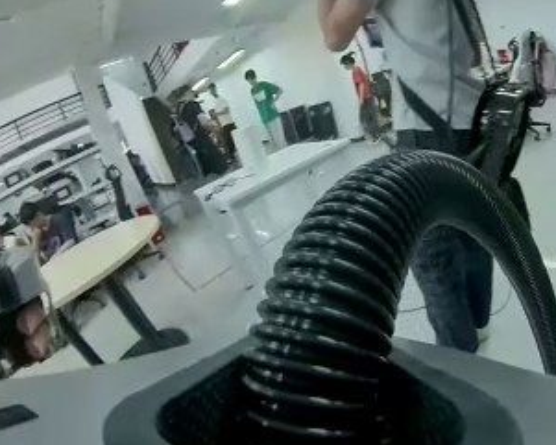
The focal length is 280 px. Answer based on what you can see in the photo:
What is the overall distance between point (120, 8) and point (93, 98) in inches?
49.23

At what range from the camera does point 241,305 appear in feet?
6.00

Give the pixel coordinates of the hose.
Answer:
(331, 338)

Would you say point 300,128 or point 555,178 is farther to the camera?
point 300,128

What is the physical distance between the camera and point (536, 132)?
7.603ft

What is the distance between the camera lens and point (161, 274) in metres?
2.76

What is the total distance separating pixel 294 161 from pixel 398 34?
0.95m

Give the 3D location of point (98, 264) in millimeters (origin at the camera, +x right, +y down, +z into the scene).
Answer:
(-787, 196, 1143)

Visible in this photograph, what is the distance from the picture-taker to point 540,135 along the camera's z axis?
7.580 ft

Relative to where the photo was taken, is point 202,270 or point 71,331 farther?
point 202,270

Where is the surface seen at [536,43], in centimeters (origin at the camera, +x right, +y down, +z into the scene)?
(266.2, -183.7, 182.0)

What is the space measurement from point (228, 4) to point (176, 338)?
3553 mm

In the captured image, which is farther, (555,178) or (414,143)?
(555,178)

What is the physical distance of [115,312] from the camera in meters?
2.36

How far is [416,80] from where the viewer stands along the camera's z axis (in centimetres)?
56.4

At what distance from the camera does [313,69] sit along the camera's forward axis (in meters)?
4.86

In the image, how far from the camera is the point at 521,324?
2.935 feet

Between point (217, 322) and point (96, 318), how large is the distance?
1456 mm
